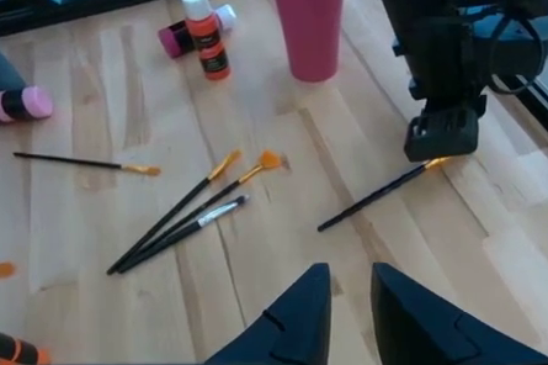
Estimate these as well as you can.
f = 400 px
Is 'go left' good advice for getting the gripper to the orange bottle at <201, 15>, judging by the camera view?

yes

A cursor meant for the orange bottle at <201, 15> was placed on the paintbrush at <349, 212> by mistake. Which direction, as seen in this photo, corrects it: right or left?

left

